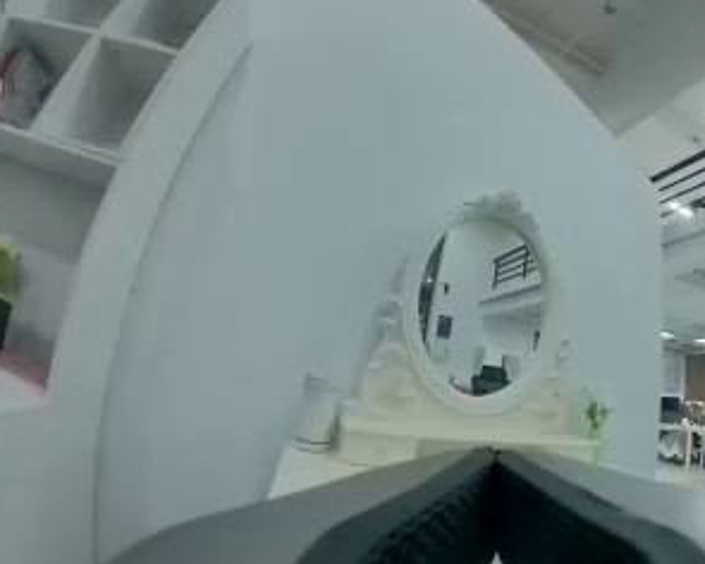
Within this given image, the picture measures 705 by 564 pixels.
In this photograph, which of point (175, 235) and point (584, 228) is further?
point (584, 228)

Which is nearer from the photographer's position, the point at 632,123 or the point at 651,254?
the point at 651,254

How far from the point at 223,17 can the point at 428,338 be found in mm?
1096

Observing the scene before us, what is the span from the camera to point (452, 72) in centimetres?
125.0

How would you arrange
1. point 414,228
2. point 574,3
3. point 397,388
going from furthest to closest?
point 574,3 → point 414,228 → point 397,388

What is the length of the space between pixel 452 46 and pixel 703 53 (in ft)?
15.076

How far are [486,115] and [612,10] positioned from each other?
13.748 ft

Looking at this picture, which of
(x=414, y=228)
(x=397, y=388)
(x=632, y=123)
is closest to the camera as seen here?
(x=397, y=388)

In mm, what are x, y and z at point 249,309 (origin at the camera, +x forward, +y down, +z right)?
(1032, 74, -278)

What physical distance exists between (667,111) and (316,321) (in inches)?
232.85

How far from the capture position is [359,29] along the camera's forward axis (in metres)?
1.238

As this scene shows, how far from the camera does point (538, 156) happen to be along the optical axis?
4.015 ft

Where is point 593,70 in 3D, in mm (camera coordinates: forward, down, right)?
(3943, -3215, 3295)

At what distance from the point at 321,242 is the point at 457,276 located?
1.394 feet

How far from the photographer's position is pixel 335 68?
3.915ft

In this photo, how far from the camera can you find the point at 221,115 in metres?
1.120

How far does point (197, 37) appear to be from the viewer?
0.883 m

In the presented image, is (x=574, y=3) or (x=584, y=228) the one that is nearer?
(x=584, y=228)

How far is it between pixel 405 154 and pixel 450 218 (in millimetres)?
283

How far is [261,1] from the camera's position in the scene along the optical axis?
1.214 m

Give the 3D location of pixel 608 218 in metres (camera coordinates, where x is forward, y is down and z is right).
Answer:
(1.214, -0.267, 1.037)

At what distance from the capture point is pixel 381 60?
1.221m

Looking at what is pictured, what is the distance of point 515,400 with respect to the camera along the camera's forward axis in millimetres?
980
